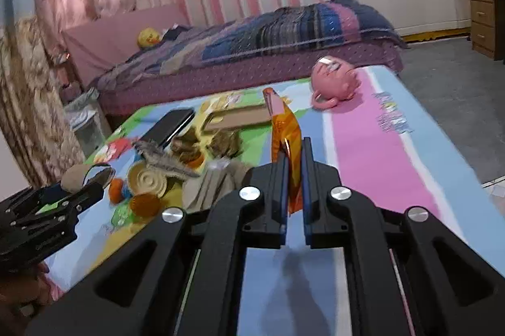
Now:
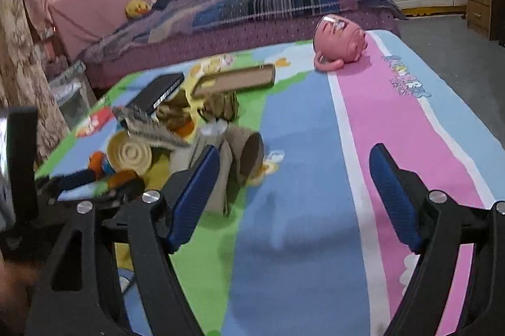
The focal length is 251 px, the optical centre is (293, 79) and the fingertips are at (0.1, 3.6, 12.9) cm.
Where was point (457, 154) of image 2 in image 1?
[428, 185]
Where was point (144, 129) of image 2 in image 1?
[160, 161]
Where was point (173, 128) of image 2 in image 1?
[185, 160]
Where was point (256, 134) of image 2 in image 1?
[252, 169]
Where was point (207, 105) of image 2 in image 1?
[214, 142]
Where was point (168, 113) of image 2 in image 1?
[180, 147]
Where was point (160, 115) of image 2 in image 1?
[174, 149]
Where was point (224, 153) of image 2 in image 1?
[227, 185]
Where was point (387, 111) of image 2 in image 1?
[371, 147]
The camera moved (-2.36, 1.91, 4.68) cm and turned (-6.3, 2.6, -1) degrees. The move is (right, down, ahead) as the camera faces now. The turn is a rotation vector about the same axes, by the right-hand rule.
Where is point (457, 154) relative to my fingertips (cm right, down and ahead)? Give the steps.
Match in image 1: (428, 185)
Lens distortion: too large to triangulate
Depth by eye ≈ 19.6 cm
Right of the camera ≈ 15.8 cm
Down from the camera ≈ 7.3 cm
Offset = (right, down, depth) − fingertips = (15.8, 7.3, 19.6) − (0.1, 3.6, 12.9) = (15.7, 3.7, 6.7) cm
Is that point where the fingertips would close? no
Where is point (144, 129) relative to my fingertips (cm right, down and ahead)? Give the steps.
Match in image 1: (160, 161)
Lens distortion: too large to triangulate
Depth by eye ≈ 23.8 cm
Right of the camera ≈ -16.4 cm
Down from the camera ≈ 5.5 cm
Offset = (right, down, depth) − fingertips = (-16.4, 5.5, 23.8) − (0.1, 3.6, 12.9) = (-16.5, 1.9, 10.9) cm
Is that point where the fingertips would close? no
